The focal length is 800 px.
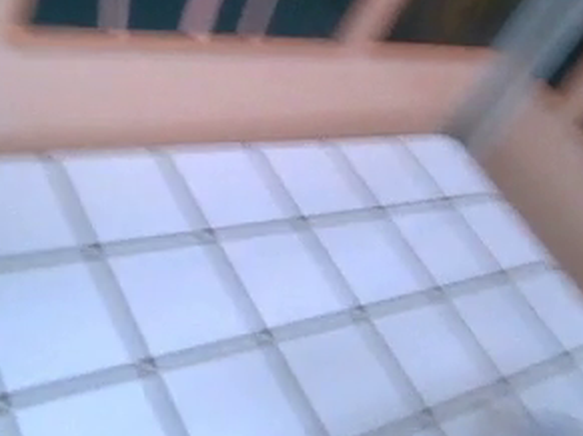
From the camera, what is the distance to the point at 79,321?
1.758 feet

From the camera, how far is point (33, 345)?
1.670 ft

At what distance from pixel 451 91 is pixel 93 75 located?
0.457 m

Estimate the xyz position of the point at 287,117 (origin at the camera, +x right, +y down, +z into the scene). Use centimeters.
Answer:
(-0.4, -10.0, 77.6)

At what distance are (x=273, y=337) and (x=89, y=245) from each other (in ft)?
0.501

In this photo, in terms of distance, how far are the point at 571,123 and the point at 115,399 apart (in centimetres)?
60.8

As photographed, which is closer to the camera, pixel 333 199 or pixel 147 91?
pixel 147 91

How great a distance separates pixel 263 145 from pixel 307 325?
209mm

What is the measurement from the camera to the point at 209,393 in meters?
0.544

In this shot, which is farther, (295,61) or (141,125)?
(295,61)

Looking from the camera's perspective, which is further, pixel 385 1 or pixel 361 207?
pixel 361 207

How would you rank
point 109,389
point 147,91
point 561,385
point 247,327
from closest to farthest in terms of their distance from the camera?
point 109,389, point 247,327, point 147,91, point 561,385

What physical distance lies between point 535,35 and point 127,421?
626 millimetres

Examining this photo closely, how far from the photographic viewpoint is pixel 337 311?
2.142ft

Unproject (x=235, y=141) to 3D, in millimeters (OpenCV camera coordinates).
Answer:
(-53, -74, 752)

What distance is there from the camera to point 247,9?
2.077ft

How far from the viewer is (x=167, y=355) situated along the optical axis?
549mm

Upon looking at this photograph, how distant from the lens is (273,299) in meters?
0.630

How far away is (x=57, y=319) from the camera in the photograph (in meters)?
0.530

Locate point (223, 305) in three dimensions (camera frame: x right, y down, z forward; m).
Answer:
(-0.051, 0.065, 0.602)

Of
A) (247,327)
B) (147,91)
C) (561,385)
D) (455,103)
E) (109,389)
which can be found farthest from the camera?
(455,103)

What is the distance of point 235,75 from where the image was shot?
686 millimetres

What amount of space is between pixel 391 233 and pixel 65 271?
1.060ft
